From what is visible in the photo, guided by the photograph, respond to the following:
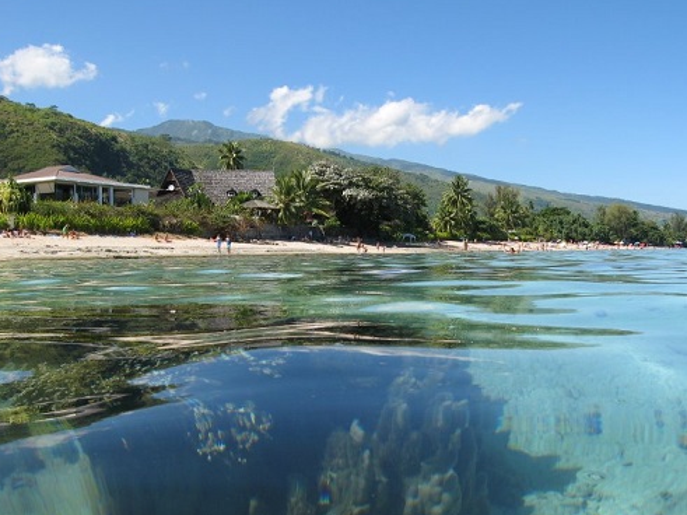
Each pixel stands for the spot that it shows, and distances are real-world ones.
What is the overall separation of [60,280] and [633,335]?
13.0 meters

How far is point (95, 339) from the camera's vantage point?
245 inches

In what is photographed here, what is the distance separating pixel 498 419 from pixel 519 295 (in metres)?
7.68

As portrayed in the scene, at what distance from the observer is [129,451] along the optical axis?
3159 mm

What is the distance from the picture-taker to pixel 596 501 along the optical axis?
296 centimetres

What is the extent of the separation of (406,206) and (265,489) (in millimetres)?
53875

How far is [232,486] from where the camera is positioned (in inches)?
114

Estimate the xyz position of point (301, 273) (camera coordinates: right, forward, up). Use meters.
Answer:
(-1.31, 18.60, -0.51)

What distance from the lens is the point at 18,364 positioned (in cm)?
509

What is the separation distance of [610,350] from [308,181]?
44210 millimetres

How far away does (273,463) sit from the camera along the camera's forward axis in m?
3.09

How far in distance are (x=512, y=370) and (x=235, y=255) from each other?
30438 millimetres

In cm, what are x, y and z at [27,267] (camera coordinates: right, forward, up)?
(-1066, 2002, -36)

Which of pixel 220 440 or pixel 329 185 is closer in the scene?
pixel 220 440

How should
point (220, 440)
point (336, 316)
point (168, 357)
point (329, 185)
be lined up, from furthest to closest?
point (329, 185), point (336, 316), point (168, 357), point (220, 440)

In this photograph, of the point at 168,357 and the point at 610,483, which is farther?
the point at 168,357

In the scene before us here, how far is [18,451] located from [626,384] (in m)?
4.16

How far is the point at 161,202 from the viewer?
54939 millimetres

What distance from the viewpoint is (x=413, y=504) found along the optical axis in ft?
9.22

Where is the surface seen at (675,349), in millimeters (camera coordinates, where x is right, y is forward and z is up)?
(3282, 5856, -909)

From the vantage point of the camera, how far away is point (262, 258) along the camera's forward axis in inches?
1267

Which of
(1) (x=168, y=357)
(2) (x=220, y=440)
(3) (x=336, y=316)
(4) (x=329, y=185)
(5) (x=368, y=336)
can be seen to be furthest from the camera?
(4) (x=329, y=185)
